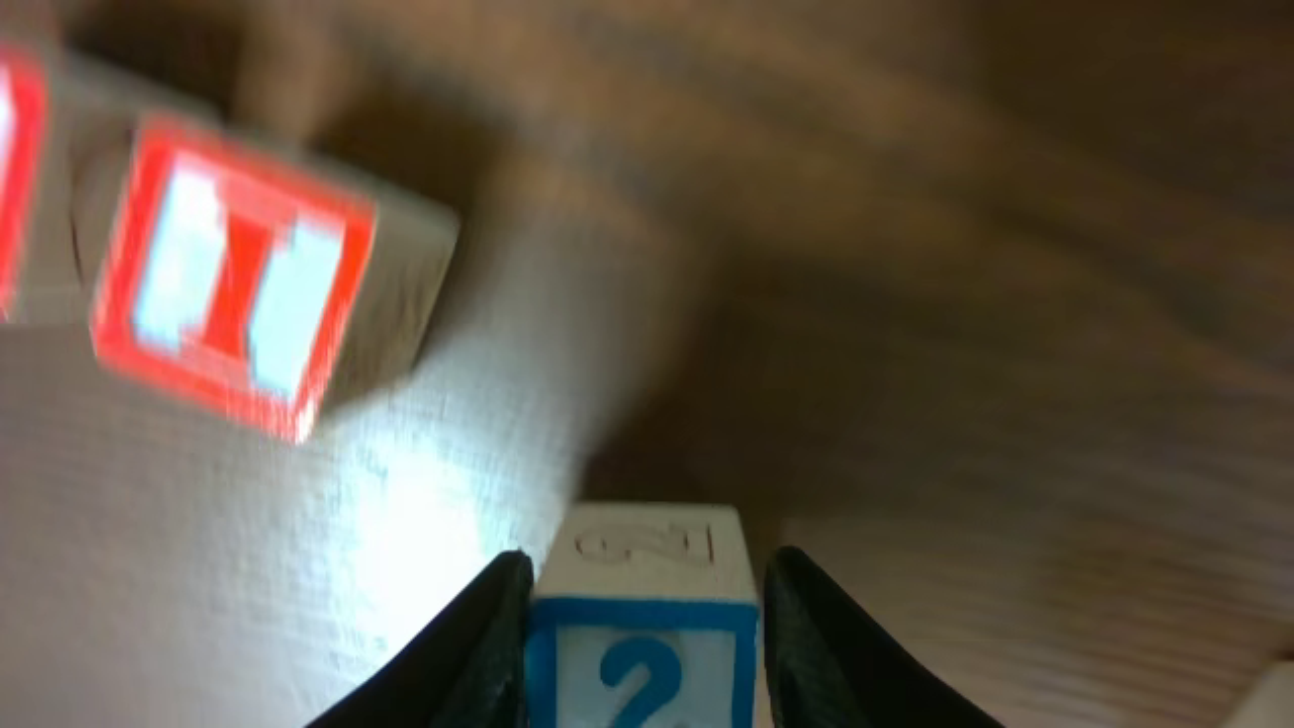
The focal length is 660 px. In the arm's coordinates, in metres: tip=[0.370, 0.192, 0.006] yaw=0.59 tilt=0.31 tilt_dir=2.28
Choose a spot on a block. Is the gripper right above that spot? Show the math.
Block: at (643, 607)
Where the gripper would land: (639, 602)
Offset right in the picture: about 0.002 m
Offset up in the picture: about 0.006 m
Picture right, in the arm's axes = (cos(yaw), sin(yaw)) = (cos(0.59), sin(0.59)) = (0.831, 0.556)
Picture up, in the arm's axes = (-sin(yaw), cos(yaw)) = (-0.556, 0.831)
Move = offset right * picture right + offset up * picture up = 0.002 * (0.831, 0.556) + 0.006 * (-0.556, 0.831) = (-0.002, 0.006) m
Target = tip + move = (0.370, 0.192) + (-0.002, 0.006) = (0.368, 0.198) m
Distance to move = sqrt((-0.002)^2 + 0.006^2) = 0.006 m
Lined up (within 0.02 m)? 0.006 < 0.02, so yes
